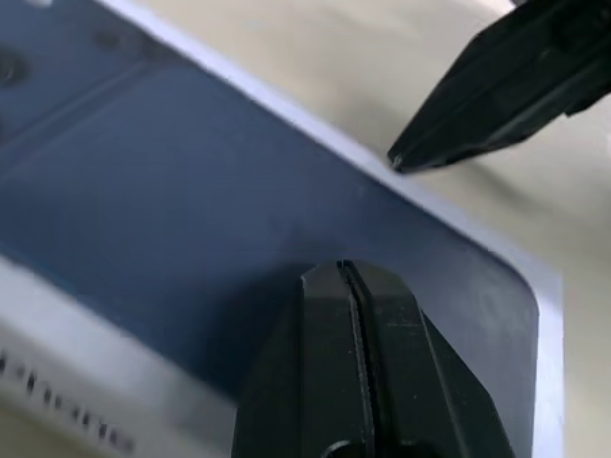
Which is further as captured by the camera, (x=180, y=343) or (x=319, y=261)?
(x=319, y=261)

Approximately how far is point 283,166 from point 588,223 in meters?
0.155

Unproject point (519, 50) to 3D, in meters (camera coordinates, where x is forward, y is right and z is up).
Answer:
(0.146, 0.059, 0.049)

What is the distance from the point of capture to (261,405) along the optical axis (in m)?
0.063

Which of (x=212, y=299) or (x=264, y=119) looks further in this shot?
(x=264, y=119)

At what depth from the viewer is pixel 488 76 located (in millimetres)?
145

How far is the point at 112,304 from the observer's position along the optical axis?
0.087 meters

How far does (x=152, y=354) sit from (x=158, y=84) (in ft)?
0.242

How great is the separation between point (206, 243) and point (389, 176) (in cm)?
6.3

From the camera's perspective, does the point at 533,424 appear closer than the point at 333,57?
Yes

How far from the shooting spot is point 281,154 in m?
0.133

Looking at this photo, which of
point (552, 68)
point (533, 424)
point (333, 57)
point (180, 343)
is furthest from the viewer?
point (333, 57)

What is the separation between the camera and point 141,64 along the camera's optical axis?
0.435 ft

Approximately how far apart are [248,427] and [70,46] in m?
0.105

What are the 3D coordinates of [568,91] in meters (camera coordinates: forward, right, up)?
(0.144, 0.071, 0.037)

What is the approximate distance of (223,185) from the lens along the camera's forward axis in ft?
0.382

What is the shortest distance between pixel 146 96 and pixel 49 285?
0.057 meters

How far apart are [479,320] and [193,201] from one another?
7.0cm

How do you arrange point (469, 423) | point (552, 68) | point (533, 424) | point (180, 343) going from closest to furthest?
1. point (469, 423)
2. point (180, 343)
3. point (533, 424)
4. point (552, 68)

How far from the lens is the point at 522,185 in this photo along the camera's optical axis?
219 millimetres

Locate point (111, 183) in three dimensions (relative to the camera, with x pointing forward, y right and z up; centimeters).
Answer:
(10.3, -3.8, 0.9)

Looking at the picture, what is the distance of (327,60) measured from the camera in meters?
0.221

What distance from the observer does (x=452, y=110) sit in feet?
0.476
